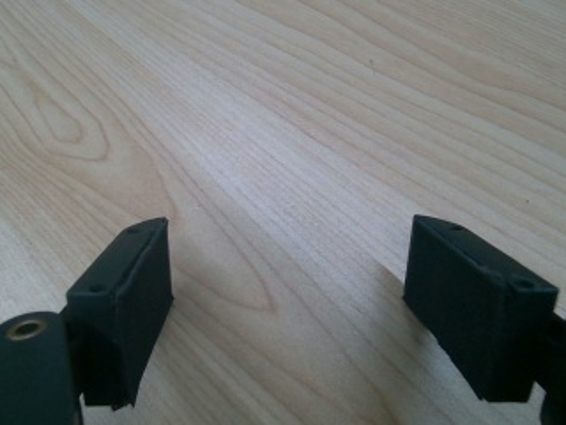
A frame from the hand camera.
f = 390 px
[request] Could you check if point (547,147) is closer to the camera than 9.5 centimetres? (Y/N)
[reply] N
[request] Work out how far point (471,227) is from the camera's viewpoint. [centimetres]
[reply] Point (471,227) sits about 12.2 centimetres away.
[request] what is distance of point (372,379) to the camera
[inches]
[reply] It's 3.9 inches away.
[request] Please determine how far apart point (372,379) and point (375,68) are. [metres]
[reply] That's roughly 0.119 metres.
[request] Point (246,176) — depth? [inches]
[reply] Its depth is about 5.0 inches.
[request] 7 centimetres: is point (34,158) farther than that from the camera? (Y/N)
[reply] Y
